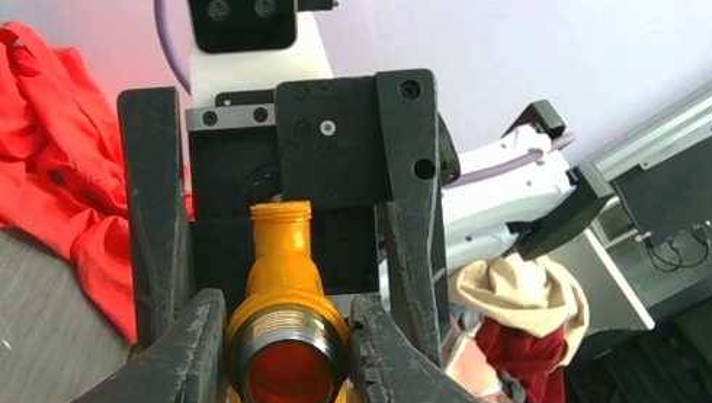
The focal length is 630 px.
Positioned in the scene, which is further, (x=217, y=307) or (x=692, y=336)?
(x=692, y=336)

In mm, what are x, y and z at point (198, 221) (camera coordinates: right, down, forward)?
(-61, 8, 238)

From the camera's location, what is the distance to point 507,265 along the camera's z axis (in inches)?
34.69

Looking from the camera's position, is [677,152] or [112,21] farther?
[677,152]

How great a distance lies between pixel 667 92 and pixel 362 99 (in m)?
0.678

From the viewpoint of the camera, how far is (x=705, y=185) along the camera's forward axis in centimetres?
95.8

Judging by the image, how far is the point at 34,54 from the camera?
0.581 meters

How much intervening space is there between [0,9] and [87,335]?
0.397m

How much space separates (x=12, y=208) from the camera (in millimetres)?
473

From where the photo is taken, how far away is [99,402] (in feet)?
0.256

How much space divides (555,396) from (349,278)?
33.56 inches

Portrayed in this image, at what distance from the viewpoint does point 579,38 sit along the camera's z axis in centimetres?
75.8

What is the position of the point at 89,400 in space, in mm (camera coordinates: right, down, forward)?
(-36, 27, 79)

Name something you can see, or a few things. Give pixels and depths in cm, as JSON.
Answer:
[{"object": "orange-yellow faucet", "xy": [289, 371], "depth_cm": 11.7}]

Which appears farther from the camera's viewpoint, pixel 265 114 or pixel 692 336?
pixel 692 336

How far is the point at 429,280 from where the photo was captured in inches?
7.45

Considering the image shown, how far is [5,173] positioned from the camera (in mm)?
490

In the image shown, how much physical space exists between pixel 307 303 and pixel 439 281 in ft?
0.251
